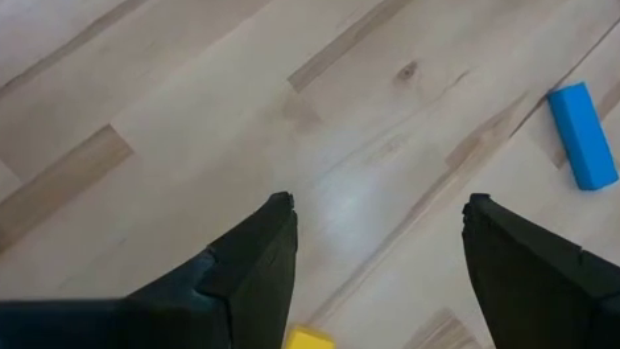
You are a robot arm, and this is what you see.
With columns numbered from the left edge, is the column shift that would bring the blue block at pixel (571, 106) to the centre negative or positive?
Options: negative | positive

negative

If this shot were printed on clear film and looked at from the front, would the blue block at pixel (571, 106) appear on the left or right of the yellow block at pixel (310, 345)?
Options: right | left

right

